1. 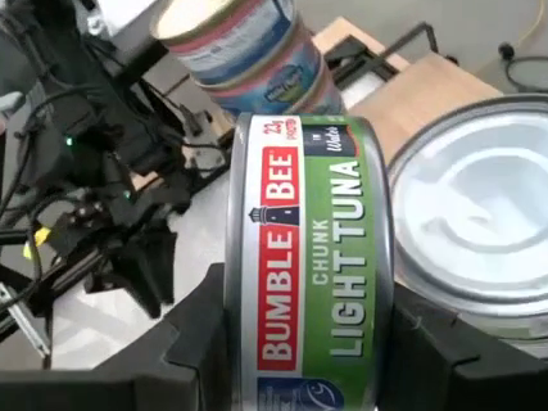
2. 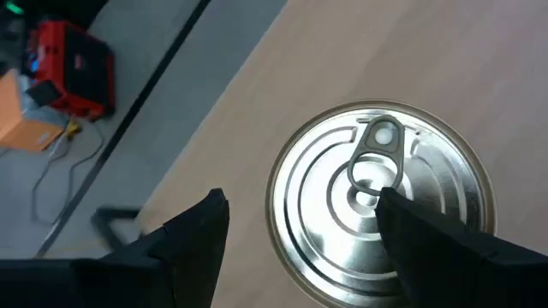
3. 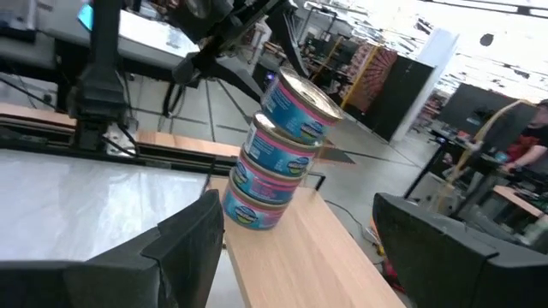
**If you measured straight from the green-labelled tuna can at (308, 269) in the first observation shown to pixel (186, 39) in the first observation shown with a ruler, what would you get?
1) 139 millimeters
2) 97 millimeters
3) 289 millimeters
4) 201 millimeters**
4

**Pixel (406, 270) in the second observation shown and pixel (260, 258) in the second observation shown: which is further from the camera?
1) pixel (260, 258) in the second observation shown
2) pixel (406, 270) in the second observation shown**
1

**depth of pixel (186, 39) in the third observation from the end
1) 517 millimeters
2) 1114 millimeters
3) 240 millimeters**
3

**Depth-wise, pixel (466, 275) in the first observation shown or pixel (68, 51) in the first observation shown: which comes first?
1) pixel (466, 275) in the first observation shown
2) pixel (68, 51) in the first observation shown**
1

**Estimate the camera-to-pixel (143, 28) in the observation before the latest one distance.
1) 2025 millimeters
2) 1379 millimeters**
2

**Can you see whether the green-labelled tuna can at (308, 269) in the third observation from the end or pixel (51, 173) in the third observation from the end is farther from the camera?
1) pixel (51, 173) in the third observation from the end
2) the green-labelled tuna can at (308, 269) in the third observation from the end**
1

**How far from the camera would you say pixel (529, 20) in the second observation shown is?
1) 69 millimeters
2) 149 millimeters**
2

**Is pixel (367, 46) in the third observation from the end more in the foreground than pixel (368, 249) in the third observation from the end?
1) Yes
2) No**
2

